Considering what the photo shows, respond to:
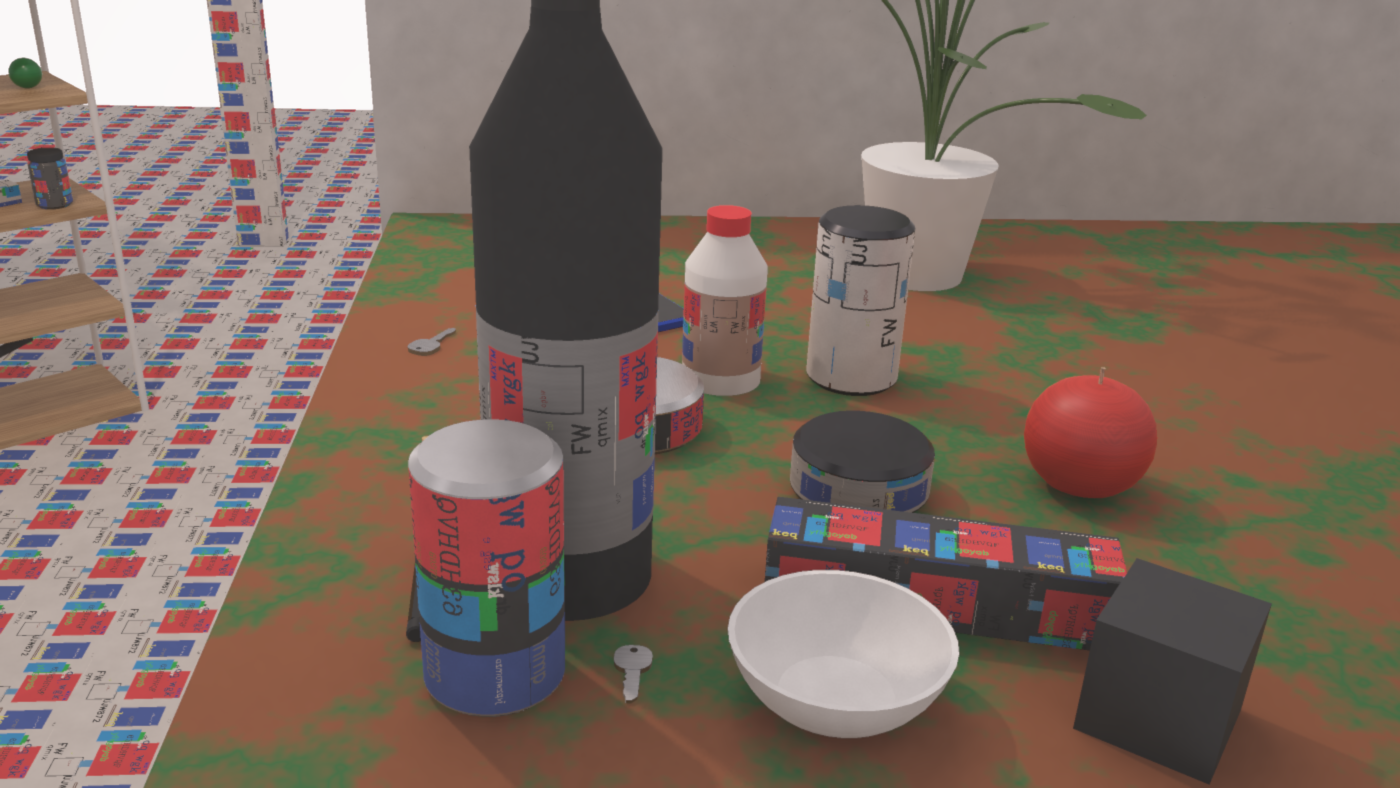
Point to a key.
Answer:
(429, 344)

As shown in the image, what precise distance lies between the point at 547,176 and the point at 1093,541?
0.334m

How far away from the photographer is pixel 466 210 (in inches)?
47.96

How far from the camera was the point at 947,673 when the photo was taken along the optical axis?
547mm

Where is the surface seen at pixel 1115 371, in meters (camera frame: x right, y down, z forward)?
(0.313, -0.017, 0.939)

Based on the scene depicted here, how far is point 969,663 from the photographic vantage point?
24.19 inches

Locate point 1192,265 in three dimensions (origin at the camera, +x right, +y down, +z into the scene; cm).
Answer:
(46.0, -12.0, 116.5)

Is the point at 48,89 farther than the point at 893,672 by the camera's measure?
Yes

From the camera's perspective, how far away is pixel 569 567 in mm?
619

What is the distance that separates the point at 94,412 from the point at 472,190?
2.303m

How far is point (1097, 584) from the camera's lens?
2.001 feet

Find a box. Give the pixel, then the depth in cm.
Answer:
[959,566], 61.9 cm

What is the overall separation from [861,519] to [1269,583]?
9.32 inches

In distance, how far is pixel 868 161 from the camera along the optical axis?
1.054 m

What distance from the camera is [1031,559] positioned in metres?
0.623

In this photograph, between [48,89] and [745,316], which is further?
[48,89]

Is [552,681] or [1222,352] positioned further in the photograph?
[1222,352]

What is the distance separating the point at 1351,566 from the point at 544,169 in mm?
509

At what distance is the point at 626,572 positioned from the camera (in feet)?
2.087
